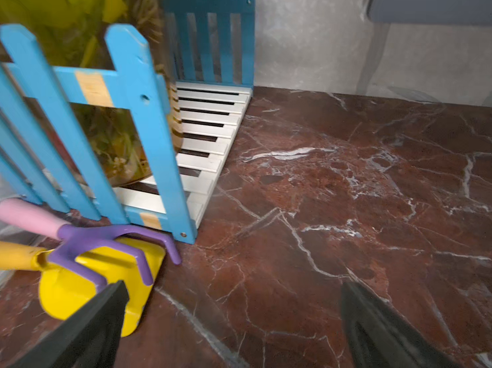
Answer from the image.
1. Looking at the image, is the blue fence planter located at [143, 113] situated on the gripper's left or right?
left
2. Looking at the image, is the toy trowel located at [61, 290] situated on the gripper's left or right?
left
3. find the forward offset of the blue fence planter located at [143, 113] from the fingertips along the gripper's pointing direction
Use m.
0.068
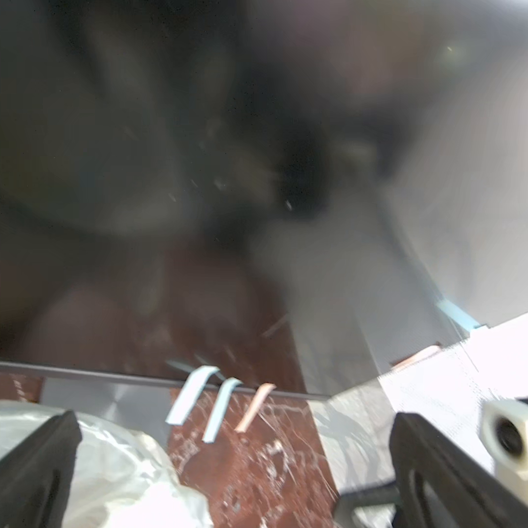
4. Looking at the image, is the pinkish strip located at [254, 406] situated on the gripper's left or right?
right
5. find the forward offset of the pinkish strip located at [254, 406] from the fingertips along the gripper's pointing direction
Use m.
0.234
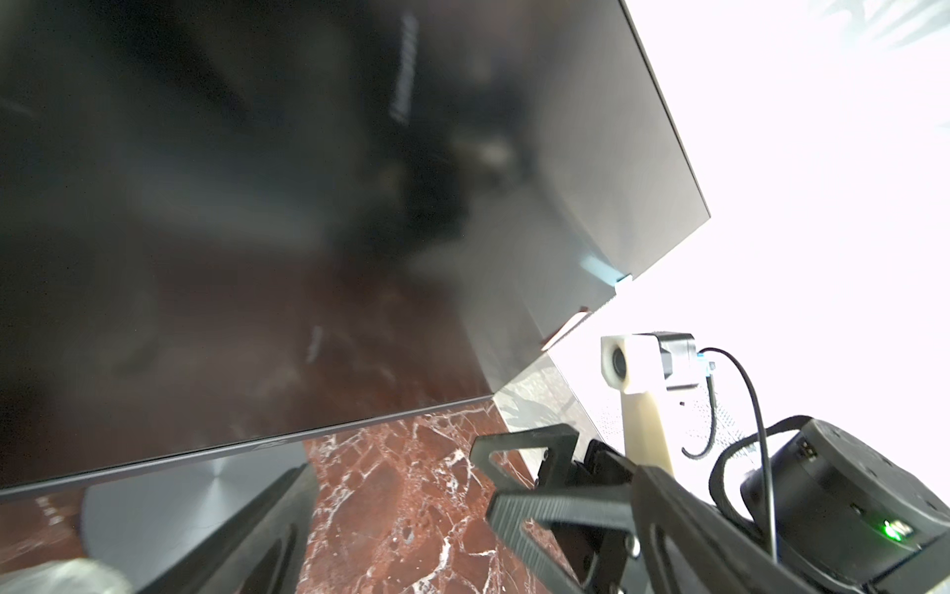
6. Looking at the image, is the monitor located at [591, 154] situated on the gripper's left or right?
right
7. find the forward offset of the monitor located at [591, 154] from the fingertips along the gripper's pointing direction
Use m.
0.137
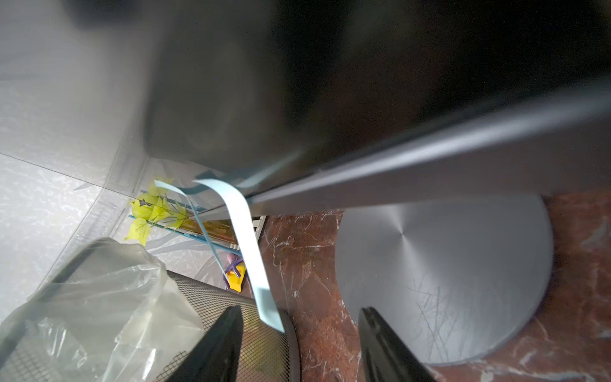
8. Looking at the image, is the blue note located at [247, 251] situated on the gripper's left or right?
left
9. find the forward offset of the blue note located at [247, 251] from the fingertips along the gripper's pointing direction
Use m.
0.011
